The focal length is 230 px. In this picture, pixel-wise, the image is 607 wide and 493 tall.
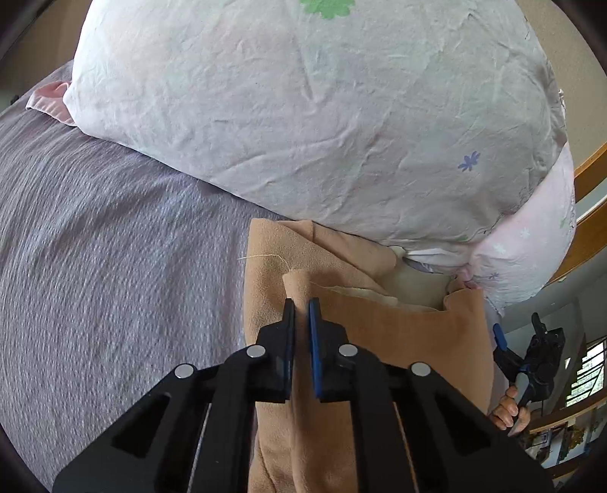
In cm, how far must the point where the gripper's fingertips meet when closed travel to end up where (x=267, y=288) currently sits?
2.3

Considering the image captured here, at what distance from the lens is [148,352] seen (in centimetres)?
9.4

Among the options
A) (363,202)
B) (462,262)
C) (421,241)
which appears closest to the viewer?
(363,202)

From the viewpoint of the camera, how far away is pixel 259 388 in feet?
0.21

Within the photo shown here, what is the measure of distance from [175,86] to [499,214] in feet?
1.15

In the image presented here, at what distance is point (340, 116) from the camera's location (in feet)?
0.34

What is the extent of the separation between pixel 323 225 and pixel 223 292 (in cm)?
8.8

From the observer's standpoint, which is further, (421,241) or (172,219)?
(421,241)

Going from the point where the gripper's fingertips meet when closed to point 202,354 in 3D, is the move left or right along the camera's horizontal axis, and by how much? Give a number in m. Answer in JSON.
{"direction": "left", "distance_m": 0.055}

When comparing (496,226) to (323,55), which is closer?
(323,55)

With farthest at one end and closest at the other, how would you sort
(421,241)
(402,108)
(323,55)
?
(421,241)
(402,108)
(323,55)

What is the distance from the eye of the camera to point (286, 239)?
5.95 inches

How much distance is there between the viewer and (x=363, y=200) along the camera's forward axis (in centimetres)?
15.4

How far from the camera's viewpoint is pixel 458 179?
0.469ft

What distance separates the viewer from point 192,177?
5.77 inches

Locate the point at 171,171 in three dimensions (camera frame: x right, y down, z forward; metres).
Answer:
(-0.092, -0.053, 0.140)

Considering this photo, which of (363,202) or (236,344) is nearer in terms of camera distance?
(236,344)

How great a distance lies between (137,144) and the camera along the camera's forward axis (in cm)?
11.9

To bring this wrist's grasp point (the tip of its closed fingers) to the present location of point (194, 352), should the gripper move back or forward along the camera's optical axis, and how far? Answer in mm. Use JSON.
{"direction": "back", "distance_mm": 21}

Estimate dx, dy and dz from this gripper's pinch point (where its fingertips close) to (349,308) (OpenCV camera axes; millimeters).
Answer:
(31, 6, 17)

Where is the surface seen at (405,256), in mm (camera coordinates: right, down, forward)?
(120, 11, 254)

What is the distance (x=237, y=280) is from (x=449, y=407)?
0.13 m

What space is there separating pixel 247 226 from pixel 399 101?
12.8 centimetres

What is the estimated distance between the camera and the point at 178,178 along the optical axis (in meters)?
0.14

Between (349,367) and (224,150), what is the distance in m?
0.12

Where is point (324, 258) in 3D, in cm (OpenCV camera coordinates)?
(1.5, 0.8, 16.1)

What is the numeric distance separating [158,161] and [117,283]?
9.1cm
